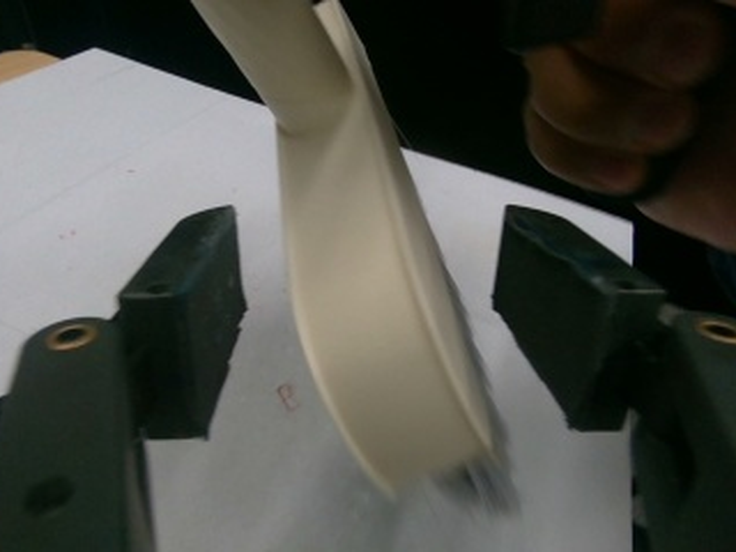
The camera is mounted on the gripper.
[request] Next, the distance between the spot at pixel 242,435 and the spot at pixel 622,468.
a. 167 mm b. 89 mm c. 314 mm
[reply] a
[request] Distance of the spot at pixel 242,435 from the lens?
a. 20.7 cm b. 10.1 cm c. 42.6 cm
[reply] a
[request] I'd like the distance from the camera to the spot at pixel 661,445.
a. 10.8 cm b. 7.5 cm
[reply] b
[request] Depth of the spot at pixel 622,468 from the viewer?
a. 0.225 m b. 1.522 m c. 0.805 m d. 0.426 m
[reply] a
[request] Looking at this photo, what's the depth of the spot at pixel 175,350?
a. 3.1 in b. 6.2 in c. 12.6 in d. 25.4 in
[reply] a
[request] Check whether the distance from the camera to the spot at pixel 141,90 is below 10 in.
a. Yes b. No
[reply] b
